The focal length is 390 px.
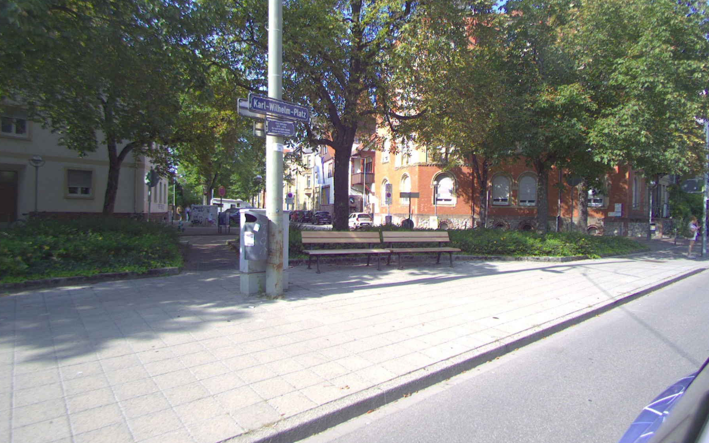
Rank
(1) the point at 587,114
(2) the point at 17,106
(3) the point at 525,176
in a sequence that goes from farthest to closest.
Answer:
(3) the point at 525,176
(2) the point at 17,106
(1) the point at 587,114

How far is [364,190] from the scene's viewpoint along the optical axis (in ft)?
175

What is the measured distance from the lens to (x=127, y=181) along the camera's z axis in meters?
24.3

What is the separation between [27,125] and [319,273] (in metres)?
22.5

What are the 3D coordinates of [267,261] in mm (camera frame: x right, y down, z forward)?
(-1367, 612, 6153)

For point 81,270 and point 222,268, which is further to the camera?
point 222,268

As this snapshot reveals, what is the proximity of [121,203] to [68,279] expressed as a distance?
20666 mm

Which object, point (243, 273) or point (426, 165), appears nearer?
point (243, 273)

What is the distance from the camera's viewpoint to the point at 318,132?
14025 millimetres

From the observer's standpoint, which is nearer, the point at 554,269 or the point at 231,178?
the point at 554,269

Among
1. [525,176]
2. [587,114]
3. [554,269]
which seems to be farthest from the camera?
[525,176]

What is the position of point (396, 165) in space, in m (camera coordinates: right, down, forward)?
(3.73, -4.83, 35.20)

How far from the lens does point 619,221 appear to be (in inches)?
1143

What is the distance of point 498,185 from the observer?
105 feet

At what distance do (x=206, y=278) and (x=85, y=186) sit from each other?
20.9 metres

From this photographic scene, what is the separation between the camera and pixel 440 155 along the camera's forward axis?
26.1 m

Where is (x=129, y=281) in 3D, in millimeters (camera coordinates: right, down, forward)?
(-3818, 974, 6559)

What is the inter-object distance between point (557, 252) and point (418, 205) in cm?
1943

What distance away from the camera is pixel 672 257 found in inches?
609

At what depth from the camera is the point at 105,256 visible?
22.6 feet

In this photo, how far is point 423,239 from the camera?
10.0m

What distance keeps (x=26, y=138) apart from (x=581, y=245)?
2709 centimetres

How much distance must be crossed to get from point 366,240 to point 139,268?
483 centimetres
